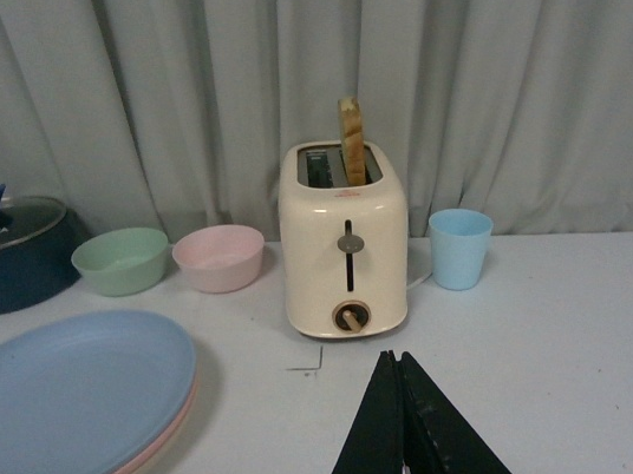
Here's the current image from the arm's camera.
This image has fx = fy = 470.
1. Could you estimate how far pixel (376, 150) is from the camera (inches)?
Its depth is about 22.5in.
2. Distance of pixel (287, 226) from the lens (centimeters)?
Pixel (287, 226) sits about 45.7cm away.
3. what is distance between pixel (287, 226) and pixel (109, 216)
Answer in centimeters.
Just about 34.5cm.
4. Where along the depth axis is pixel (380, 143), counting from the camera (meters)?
Pixel (380, 143) sits about 0.613m away.
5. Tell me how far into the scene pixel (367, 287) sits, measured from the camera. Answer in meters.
I'd say 0.469m.
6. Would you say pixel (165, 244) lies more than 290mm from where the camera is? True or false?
true
